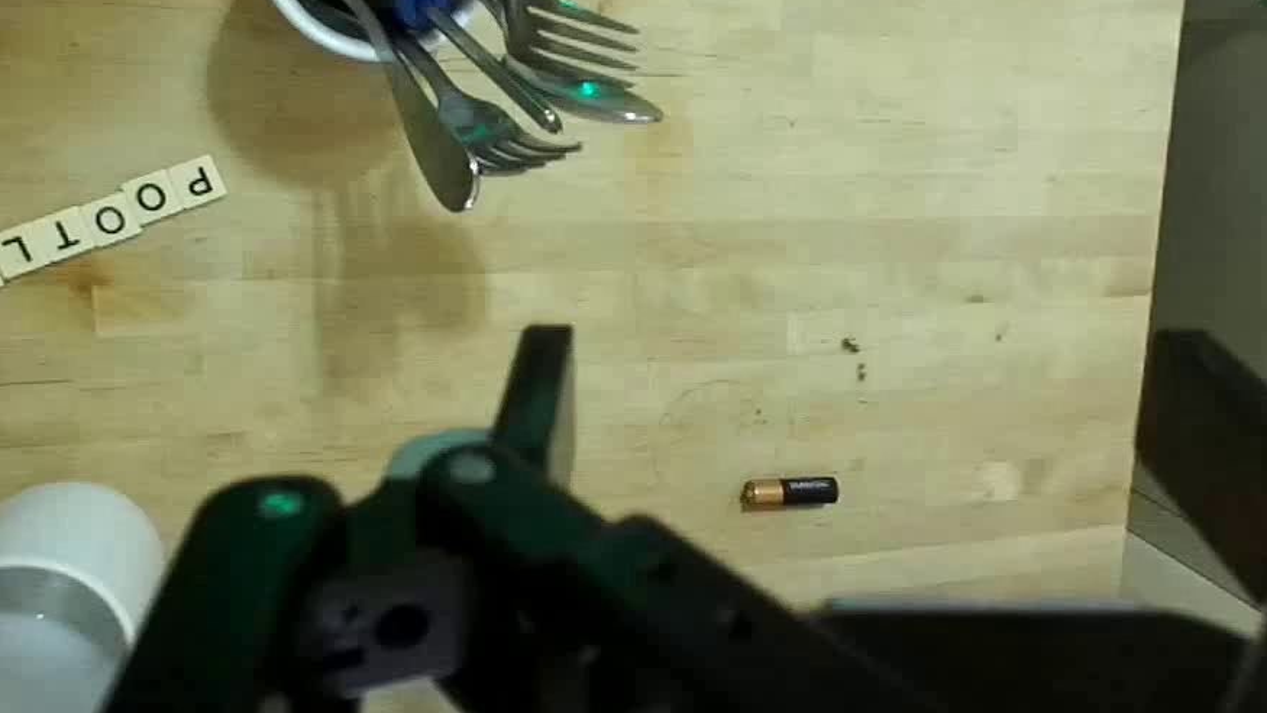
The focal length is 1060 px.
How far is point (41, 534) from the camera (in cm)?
39.3
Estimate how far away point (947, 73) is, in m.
0.55
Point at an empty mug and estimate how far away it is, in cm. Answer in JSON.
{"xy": [3, 655], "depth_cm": 42.7}
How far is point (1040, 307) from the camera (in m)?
0.59
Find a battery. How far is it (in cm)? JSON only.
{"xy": [791, 491], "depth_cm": 55.8}
